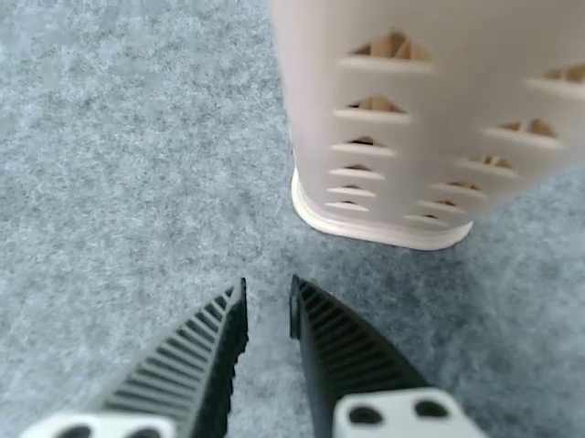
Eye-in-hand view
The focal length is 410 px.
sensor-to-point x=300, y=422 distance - 137 millimeters
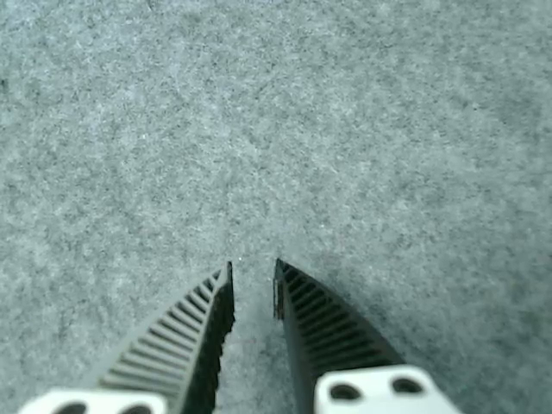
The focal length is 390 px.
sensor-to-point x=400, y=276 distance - 164 millimeters
